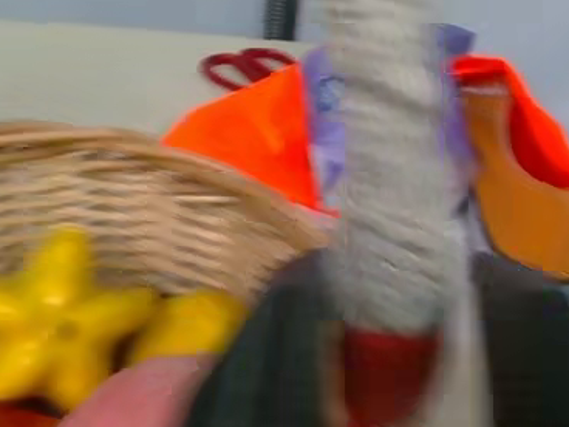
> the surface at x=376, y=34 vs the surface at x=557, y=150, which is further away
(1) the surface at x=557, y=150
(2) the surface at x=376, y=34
(1)
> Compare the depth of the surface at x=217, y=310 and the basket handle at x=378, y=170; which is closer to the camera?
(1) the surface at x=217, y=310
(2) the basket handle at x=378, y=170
(2)
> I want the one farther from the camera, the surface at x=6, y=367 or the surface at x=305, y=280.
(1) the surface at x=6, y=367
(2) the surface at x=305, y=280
(1)
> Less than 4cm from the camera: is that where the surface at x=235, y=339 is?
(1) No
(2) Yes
(1)
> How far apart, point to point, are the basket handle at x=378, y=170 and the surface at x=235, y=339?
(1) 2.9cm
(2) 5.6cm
(1)
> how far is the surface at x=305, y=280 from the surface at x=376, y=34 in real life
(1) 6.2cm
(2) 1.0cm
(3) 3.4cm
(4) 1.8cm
(3)
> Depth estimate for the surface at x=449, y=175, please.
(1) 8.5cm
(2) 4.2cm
(1)
